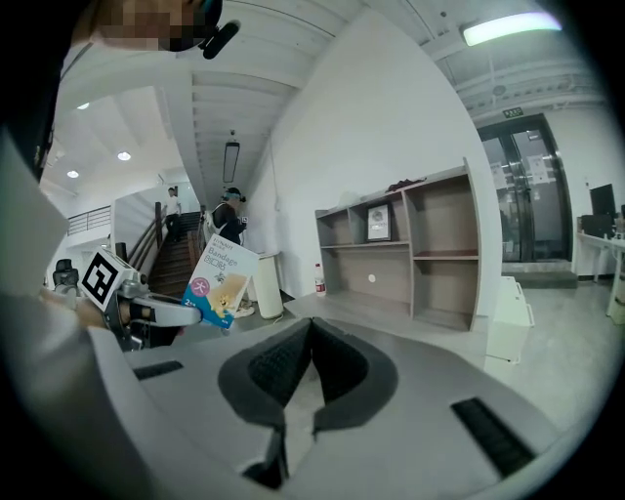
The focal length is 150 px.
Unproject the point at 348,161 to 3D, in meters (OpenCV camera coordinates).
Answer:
(0.228, -0.547, 0.848)

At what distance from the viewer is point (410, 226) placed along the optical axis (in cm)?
52.1

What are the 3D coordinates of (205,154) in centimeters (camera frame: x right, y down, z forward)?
(-179.9, -156.1, 191.2)

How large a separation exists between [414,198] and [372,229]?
0.876 feet

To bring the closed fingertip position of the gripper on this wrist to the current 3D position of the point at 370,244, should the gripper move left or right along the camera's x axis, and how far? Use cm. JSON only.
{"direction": "right", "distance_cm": 29.7}

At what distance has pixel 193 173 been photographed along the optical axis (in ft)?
6.981

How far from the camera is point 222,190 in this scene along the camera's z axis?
335.4 centimetres

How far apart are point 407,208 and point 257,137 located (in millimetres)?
2457

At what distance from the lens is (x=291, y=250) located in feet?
5.709

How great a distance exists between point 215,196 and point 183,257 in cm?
192.6

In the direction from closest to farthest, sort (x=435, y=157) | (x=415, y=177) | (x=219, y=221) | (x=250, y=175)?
(x=435, y=157), (x=415, y=177), (x=219, y=221), (x=250, y=175)

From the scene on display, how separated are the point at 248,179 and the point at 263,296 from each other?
2820mm

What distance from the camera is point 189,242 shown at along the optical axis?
7.442ft

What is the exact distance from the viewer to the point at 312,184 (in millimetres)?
1191

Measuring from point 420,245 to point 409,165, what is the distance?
1.221 feet

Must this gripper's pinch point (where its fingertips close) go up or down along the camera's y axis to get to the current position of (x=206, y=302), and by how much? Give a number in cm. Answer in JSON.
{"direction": "down", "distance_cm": 3.5}

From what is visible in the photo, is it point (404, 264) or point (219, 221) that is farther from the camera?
point (219, 221)

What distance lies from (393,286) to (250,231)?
352.7cm

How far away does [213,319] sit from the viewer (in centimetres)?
19.5

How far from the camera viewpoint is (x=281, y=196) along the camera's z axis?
1736 mm

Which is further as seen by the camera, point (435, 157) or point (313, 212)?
point (313, 212)

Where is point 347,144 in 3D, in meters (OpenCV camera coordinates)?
(0.224, -0.664, 0.820)

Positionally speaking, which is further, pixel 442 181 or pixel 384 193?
pixel 384 193

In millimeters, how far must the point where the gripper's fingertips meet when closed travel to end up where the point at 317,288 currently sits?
900

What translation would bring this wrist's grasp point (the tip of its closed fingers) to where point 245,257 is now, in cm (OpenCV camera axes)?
(-10.4, -3.6, 12.5)

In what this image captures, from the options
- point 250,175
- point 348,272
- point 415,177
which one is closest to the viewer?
point 415,177

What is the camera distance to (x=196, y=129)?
1.342 meters
